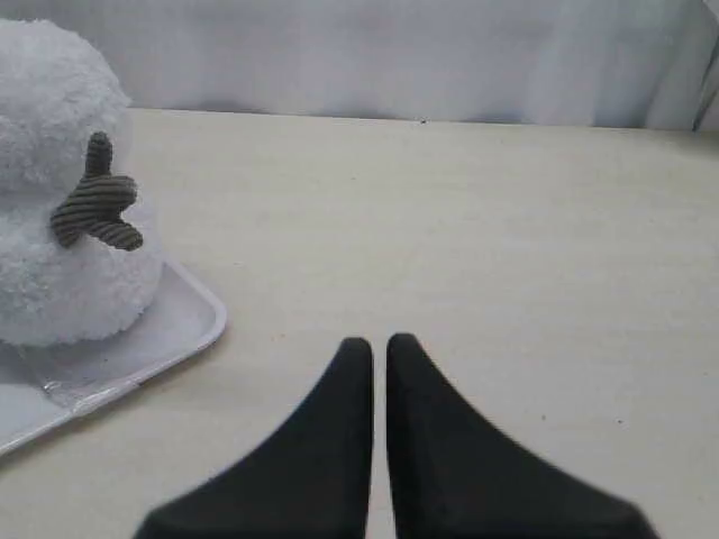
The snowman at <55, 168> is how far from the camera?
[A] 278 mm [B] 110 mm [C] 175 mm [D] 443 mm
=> [A] 278 mm
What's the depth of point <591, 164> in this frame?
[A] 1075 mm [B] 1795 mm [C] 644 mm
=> [C] 644 mm
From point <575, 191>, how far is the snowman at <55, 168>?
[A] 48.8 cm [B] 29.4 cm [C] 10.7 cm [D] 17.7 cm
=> [A] 48.8 cm
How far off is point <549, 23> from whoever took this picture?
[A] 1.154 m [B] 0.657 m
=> [B] 0.657 m
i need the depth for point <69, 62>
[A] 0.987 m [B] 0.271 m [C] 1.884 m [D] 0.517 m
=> [B] 0.271 m
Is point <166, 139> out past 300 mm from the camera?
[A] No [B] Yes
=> [B] Yes
